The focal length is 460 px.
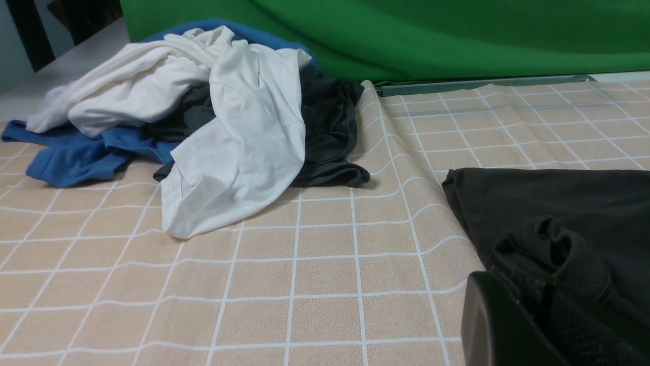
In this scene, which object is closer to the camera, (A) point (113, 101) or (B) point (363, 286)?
(B) point (363, 286)

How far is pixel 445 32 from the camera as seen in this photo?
62.2 cm

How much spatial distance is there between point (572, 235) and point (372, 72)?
41.7 centimetres

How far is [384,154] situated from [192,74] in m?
0.22

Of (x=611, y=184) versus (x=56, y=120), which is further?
(x=56, y=120)

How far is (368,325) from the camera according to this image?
298mm

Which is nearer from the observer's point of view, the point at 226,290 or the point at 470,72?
the point at 226,290

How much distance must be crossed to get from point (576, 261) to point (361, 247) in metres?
0.15

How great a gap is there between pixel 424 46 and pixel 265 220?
0.36m

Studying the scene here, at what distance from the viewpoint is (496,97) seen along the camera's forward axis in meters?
0.58

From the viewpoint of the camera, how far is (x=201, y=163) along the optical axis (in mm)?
430

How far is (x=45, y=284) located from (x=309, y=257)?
0.653 feet

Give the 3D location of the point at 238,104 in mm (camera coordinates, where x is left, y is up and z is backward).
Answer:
(84, 76, -446)

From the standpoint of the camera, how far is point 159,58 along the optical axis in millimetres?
502

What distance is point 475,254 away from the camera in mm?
346

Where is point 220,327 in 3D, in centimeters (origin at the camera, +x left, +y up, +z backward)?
(6.9, -9.6, -30.4)

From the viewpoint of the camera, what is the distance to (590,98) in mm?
561

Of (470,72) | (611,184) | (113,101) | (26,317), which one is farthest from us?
(470,72)

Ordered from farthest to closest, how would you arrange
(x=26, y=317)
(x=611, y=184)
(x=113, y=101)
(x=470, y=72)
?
1. (x=470, y=72)
2. (x=113, y=101)
3. (x=611, y=184)
4. (x=26, y=317)

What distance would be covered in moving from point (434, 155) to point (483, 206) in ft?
0.35

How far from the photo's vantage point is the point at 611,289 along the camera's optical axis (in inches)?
11.18

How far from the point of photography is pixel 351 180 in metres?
0.43

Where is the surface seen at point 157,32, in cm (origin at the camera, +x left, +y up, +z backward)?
(22.7, 20.4, -63.1)
